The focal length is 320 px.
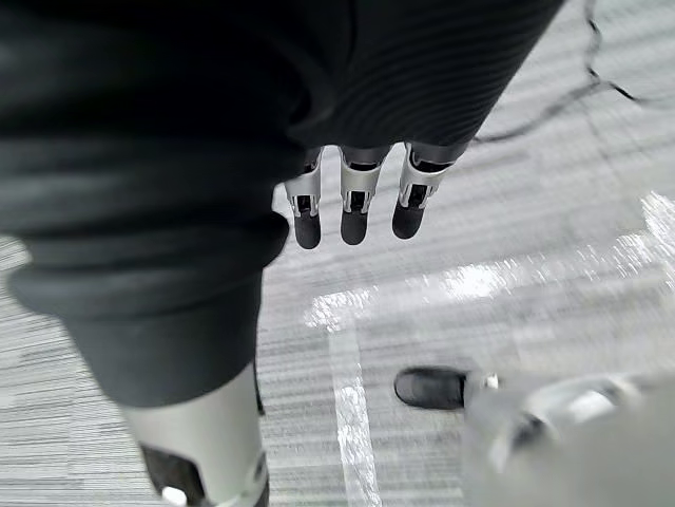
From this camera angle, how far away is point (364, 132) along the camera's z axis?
8.2 cm

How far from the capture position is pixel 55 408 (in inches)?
27.43

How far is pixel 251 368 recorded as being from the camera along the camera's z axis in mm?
68

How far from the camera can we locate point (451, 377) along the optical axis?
0.502 meters

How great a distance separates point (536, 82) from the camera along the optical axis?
0.580 m

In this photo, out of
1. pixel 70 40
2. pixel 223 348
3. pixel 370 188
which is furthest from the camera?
pixel 370 188

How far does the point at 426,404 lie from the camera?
50.3 centimetres

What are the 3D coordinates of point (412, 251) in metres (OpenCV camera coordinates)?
(0.151, -0.027, 0.566)

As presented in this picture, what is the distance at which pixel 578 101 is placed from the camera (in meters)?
0.553

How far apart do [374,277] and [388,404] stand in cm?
21.3

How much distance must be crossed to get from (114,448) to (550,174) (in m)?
0.968

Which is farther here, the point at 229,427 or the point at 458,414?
the point at 458,414

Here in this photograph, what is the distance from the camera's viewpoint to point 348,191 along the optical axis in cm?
16.0

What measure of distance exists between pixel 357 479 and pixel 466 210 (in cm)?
48.6

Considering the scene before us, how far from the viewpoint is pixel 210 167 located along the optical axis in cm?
4.6

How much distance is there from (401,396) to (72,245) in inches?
21.22

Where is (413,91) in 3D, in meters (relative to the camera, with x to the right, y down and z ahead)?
(0.019, -0.039, 0.070)

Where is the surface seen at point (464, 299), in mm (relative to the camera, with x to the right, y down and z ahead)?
(227, 54, 529)

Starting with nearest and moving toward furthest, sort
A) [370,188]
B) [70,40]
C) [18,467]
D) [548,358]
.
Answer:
[70,40] → [370,188] → [548,358] → [18,467]

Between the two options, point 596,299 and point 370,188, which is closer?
point 370,188

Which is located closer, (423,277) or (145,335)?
(145,335)

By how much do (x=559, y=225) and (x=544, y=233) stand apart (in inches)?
1.06

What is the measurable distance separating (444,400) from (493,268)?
0.748ft
